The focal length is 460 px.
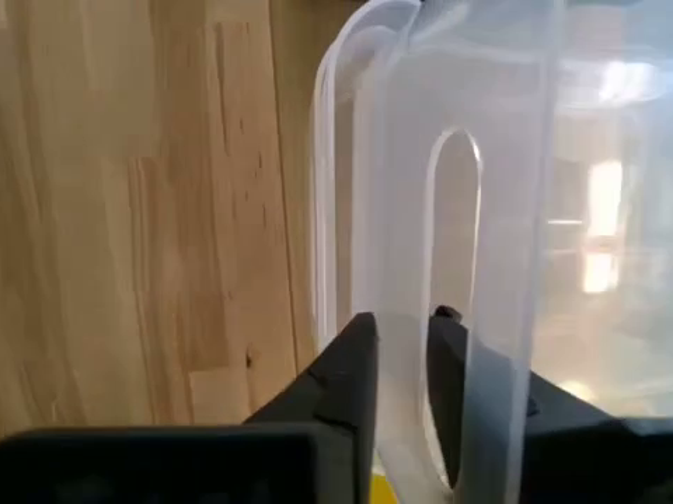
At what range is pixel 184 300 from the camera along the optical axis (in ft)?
1.206

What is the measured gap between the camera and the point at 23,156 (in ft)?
1.077

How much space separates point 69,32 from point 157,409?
289 millimetres

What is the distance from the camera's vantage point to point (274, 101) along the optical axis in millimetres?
359

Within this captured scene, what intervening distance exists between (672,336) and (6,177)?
414 mm

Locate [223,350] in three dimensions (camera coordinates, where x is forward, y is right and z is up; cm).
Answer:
(38.1, -9.3, -8.2)

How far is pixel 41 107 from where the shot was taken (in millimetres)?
326

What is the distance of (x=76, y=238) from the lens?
0.344 metres

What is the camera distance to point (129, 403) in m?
0.371

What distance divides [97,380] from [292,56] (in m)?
0.295

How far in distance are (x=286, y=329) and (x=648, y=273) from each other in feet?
0.897

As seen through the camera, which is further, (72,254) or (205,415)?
(205,415)

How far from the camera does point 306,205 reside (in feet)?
1.237

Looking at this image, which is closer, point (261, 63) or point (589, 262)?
point (589, 262)

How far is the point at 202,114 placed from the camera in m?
0.350

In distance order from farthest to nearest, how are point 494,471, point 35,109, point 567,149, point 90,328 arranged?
point 90,328, point 35,109, point 567,149, point 494,471

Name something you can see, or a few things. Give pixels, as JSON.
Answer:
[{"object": "top clear tub", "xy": [562, 210]}]

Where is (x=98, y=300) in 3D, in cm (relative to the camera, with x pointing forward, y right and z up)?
(35.4, -18.1, -3.7)
